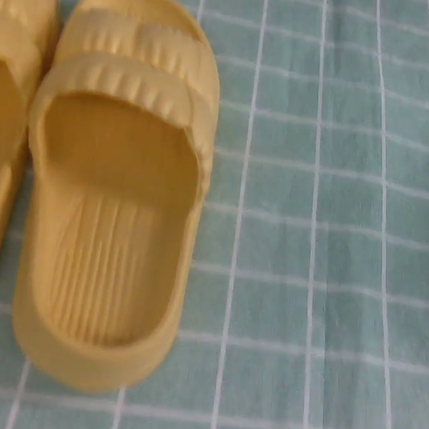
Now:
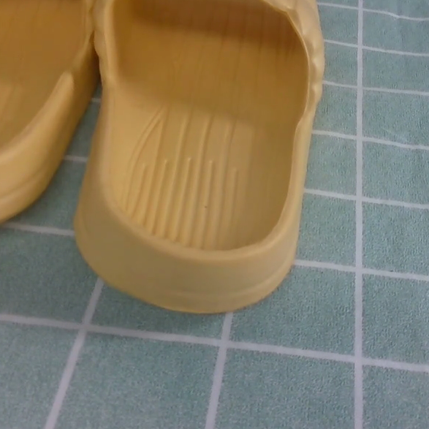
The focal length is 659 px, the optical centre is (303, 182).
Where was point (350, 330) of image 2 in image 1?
[212, 393]
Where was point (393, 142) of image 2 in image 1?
[266, 216]
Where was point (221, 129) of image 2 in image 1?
[128, 212]
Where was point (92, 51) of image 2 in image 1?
[26, 145]
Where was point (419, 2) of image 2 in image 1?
[309, 57]
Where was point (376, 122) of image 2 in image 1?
[255, 193]
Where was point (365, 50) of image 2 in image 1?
[256, 115]
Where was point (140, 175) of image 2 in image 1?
[62, 265]
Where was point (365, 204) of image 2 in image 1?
[237, 278]
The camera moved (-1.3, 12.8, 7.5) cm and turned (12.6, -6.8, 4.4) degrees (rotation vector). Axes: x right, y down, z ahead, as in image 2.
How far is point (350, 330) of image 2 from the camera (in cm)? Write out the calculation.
Match in image 1: (212, 393)
Lens distortion: small
With the camera's turn undone = (212, 393) rotated by (-12.6, 6.8, -4.4) degrees = (310, 569)
Parallax in y = 569 − 330 = 239 px
Pixels from centre = 569 − 182 = 387 px
Depth = (focal length × move down − pixels from centre × move ahead) / parallax = (659 × 12.8 − 387 × 7.5) / 239 = (8435.2 − 2902.5) / 239 = 5532.7 / 239 = 23.1 cm
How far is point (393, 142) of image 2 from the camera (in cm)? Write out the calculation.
Match in image 1: (266, 216)
Lens distortion: small
With the camera's turn undone = (266, 216) rotated by (-12.6, 6.8, -4.4) degrees = (353, 365)
Parallax in y = 365 − 142 = 223 px
Pixels from centre = 365 − 182 = 183 px
Depth = (focal length × move down − pixels from centre × move ahead) / parallax = (659 × 12.8 − 183 × 7.5) / 223 = (8435.2 − 1372.5) / 223 = 7062.7 / 223 = 31.7 cm
